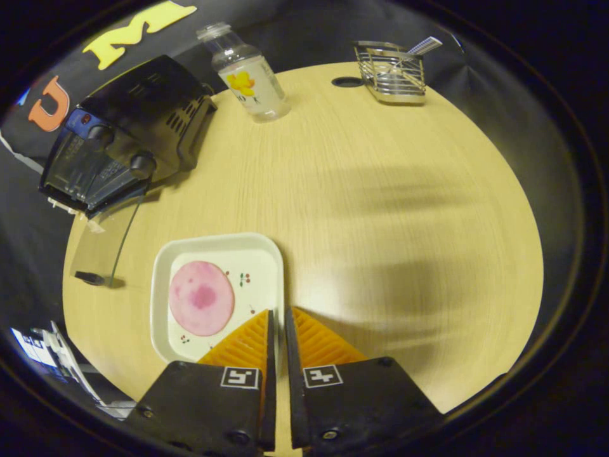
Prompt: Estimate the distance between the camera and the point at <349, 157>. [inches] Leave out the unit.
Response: 7.2

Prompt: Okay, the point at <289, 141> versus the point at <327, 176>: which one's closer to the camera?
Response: point at <327, 176>

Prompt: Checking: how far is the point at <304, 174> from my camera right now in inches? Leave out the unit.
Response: 7.3

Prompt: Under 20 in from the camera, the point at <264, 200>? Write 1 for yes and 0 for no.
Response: 1

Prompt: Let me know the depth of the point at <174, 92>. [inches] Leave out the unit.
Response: 7.2

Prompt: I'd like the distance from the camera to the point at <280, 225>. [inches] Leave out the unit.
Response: 6.6

